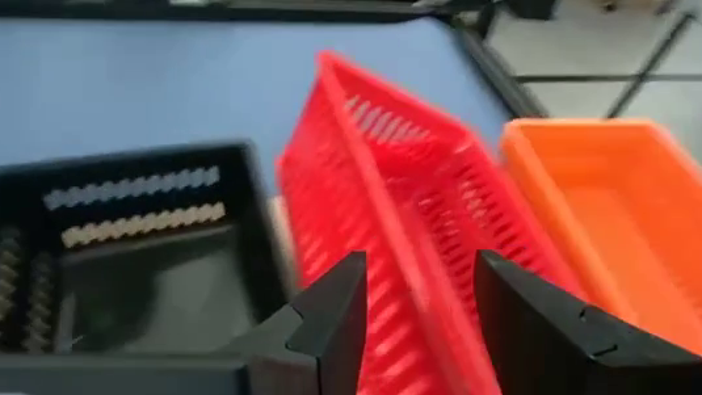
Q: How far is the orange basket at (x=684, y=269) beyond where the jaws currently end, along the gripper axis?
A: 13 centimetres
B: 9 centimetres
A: A
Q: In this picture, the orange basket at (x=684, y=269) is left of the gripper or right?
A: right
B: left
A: A
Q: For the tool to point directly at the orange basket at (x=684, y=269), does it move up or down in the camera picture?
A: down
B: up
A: A
